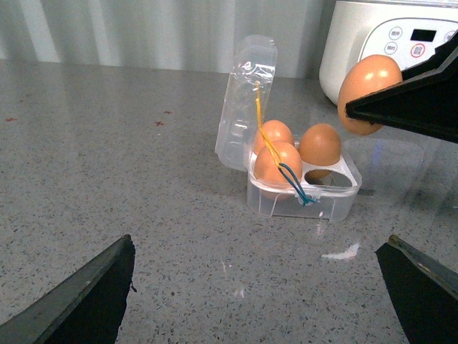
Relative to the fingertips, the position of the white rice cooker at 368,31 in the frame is higher.
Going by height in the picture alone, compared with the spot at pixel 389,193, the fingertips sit lower.
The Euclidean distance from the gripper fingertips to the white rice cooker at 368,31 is 17.2 inches.
